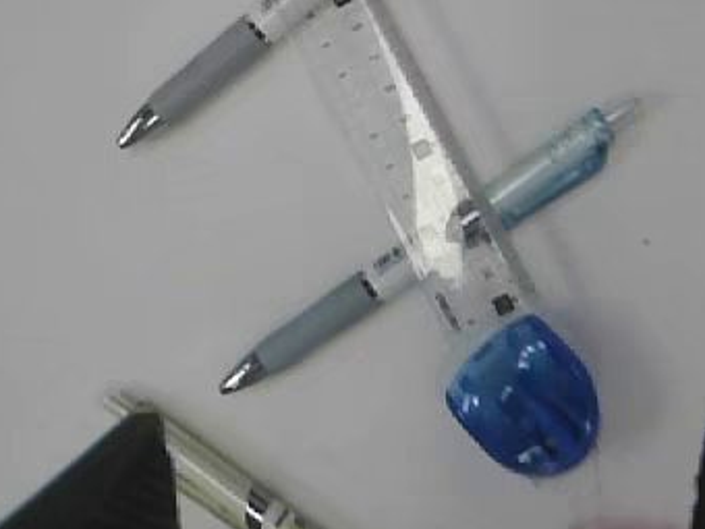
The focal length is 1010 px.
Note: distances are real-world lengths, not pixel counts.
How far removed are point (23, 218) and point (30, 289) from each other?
0.022m

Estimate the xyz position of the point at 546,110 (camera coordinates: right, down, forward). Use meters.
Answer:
(0.057, -0.045, 0.295)

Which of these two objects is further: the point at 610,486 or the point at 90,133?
the point at 90,133

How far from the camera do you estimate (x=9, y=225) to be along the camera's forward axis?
33.0cm

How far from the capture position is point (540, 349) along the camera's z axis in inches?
11.11

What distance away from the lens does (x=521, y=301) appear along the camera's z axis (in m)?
0.287

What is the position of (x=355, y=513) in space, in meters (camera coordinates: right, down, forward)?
(0.001, 0.074, 0.310)

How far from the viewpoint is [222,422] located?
31.7 centimetres

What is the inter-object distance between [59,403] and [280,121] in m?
0.112

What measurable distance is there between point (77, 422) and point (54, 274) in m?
0.046

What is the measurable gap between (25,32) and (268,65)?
3.10 inches

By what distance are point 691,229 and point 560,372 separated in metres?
0.057

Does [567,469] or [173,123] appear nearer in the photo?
[567,469]

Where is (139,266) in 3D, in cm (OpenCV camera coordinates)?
(-6.5, 0.0, 32.2)

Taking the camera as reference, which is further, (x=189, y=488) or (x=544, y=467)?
(x=189, y=488)

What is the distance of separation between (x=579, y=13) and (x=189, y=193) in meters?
0.130

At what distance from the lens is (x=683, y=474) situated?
0.952ft

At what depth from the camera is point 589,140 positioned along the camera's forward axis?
0.284m

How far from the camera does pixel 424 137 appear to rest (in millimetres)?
292

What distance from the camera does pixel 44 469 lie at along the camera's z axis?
33.0 centimetres

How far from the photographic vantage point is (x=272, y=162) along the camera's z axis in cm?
31.2
